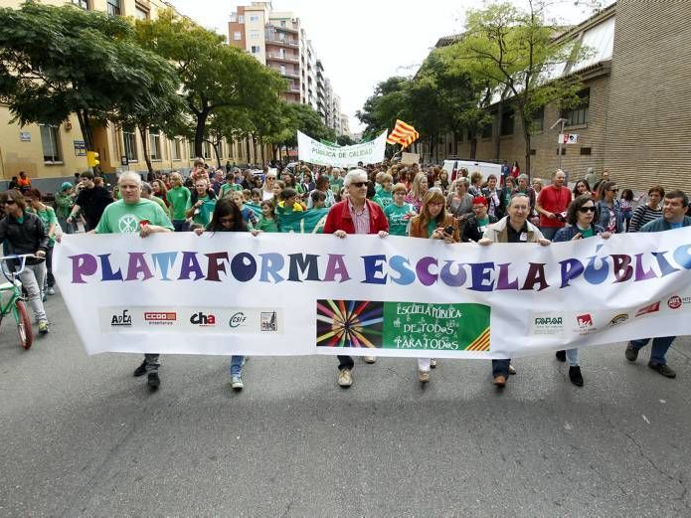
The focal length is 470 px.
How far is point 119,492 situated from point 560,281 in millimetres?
3660

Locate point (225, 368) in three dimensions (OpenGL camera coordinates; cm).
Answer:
(-121, -111, -480)

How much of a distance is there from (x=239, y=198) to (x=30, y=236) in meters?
2.71

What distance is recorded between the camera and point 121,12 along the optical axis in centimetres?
2967

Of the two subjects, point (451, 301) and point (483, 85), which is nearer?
point (451, 301)

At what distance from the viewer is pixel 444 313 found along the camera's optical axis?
4.08 m

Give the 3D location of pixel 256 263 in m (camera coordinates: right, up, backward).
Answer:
(-0.78, -0.04, -4.15)

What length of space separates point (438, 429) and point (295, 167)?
23059 millimetres

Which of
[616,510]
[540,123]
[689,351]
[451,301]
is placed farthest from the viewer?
[540,123]

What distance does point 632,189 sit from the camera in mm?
19755

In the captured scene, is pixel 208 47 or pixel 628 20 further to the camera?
pixel 208 47

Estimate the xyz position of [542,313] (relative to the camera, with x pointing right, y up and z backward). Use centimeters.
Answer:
(170, -47, -408)

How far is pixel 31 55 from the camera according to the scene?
48.5ft

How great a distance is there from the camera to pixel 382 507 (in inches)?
110

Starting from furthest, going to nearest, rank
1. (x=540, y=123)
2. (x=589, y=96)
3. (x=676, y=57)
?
(x=540, y=123) → (x=589, y=96) → (x=676, y=57)

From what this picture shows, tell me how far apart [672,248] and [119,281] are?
16.0ft

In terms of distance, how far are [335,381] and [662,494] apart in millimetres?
2610

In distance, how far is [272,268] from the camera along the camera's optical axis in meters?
4.15

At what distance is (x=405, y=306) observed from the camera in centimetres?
409

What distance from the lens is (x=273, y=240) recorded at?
4.15 meters

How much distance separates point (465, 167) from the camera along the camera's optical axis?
55.1 feet

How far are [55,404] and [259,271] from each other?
6.85 feet

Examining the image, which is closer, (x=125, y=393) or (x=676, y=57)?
(x=125, y=393)
